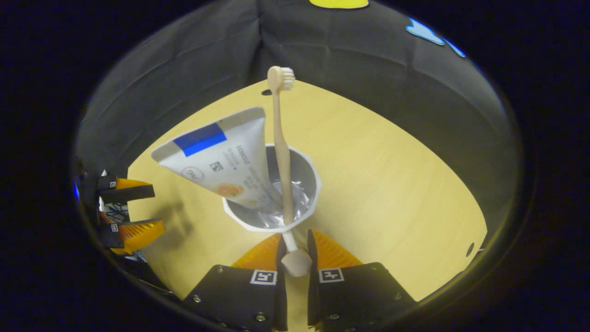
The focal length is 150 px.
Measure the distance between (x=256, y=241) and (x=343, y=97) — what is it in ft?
1.711

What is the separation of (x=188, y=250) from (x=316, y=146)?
380mm

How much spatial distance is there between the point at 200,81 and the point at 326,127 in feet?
2.802

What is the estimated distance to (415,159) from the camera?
0.906 feet

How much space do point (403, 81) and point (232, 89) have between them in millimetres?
975

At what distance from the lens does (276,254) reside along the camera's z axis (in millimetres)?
94

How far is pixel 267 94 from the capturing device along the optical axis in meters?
0.459

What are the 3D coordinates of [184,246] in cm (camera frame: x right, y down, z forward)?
(-23.4, 18.4, 20.2)

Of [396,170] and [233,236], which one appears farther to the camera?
[396,170]

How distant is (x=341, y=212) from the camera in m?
0.231

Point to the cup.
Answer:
[311, 185]

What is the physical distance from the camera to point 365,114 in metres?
0.380

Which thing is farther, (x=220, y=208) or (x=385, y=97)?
(x=385, y=97)

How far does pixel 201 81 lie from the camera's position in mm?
597

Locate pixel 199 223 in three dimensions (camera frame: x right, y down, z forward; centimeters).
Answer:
(-19.2, 12.3, 23.2)

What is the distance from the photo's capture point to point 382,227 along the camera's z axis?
0.203m

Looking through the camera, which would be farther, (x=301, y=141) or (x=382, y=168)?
(x=301, y=141)

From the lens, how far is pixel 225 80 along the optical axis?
694 mm
